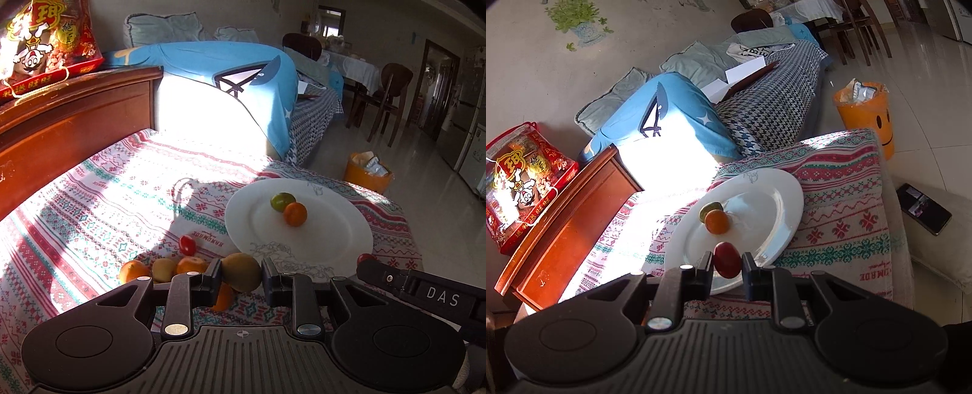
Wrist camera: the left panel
measured distance the round brown kiwi-like fruit @ (241, 271) to the patterned red-and-green tablecloth @ (100, 194) (centimetres):
27.6
closest between the spot at (177, 138) and the patterned red-and-green tablecloth @ (100, 194):
patterned red-and-green tablecloth @ (100, 194)
the spot at (146, 53) behind the round brown kiwi-like fruit @ (241, 271) (depth) (centimetres):
28.2
nearer of the spot at (268, 141) and the spot at (140, 195):
spot at (140, 195)
camera range to the spot at (254, 140) (centimetres):
43.4
sensor-to-spot at (348, 310) distance (centimetres):
6.8
